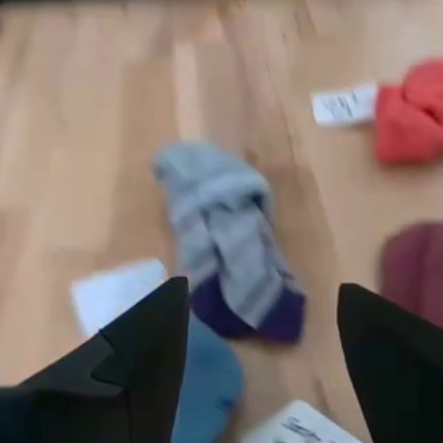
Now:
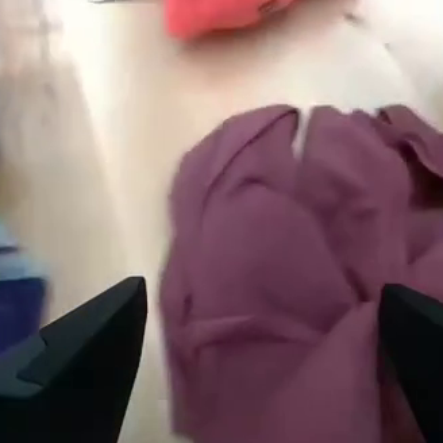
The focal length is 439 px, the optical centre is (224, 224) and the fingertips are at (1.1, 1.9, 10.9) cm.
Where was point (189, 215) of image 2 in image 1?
[403, 279]
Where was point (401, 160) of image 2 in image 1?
out of view
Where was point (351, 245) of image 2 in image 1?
out of view
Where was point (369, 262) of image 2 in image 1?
out of view
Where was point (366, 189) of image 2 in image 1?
out of view
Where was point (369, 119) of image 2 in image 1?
out of view
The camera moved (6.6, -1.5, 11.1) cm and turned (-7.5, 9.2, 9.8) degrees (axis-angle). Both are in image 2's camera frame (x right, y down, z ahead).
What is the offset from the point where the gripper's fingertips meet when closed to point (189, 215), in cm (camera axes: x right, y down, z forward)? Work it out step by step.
In image 1: (403, 279)
Lens distortion: small
Corrected for the turn = (403, 279) rotated by (7.5, -9.2, -9.8) degrees = (326, 196)
Shift in x = 326 - 189 = 137 px
Pixels from centre = 326 - 224 = 102 px
Depth = (focal length · move right - pixels from centre · move ahead) / shift = (439 · 6.6 - 102 · 11.1) / 137 = (2897.4 - 1132.2) / 137 = 1765.2 / 137 = 12.9 cm
Right of the camera = (x - centre x) · depth / focal length = (189 - 224) · 12.9 / 439 = -1.0 cm
Down from the camera = (y - centre y) · depth / focal length = (215 - 224) · 12.9 / 439 = -0.3 cm
From the fingertips = (right, down, depth) - fingertips = (-1.0, -0.3, 12.9) - (1.1, 1.9, 10.9) = (-2.1, -2.2, 2.0) cm
If I closed now, would that point be between the fingertips? no
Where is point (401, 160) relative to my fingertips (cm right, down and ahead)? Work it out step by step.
In image 1: out of view, so can't triangulate
Depth ≈ 14.1 cm
Right of the camera = (x - centre x) · depth / focal length = (401 - 224) · 14.1 / 439 = 5.7 cm
Down from the camera = (y - centre y) · depth / focal length = (160 - 224) · 14.1 / 439 = -2.1 cm
From the fingertips = (right, down, depth) - fingertips = (5.7, -2.1, 14.1) - (1.1, 1.9, 10.9) = (4.6, -4.0, 3.2) cm
If I closed now, would that point be between the fingertips? no
